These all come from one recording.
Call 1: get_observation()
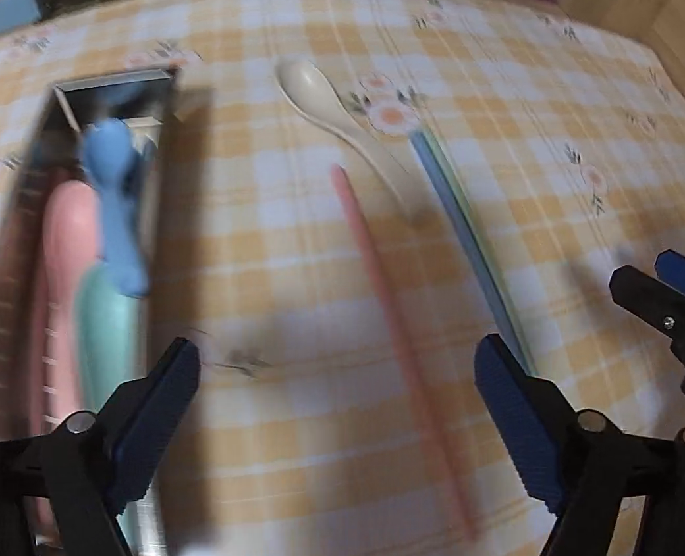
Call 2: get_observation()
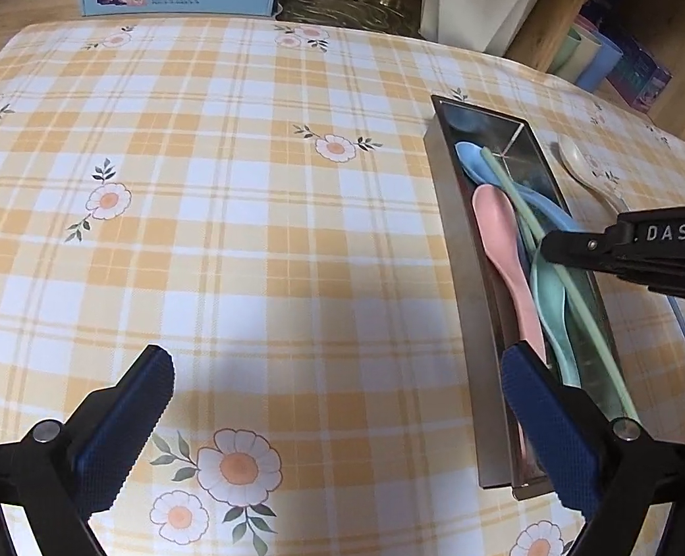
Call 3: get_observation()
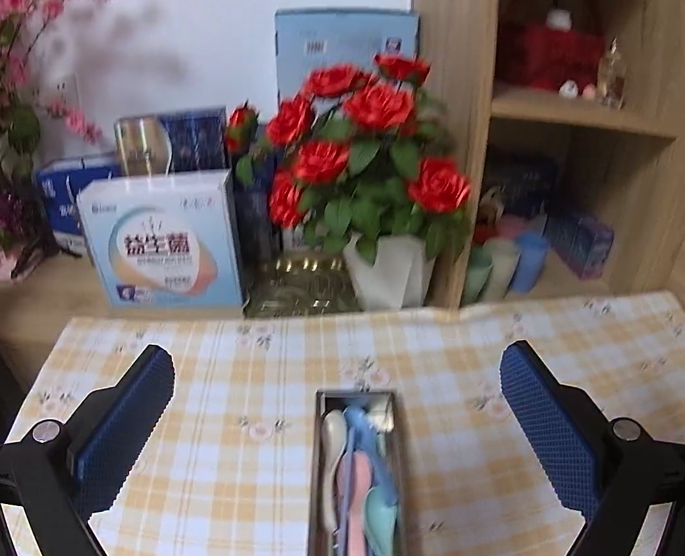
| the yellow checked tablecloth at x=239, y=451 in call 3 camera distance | 45 cm |
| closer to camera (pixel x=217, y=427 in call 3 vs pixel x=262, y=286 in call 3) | pixel x=217, y=427 in call 3 |
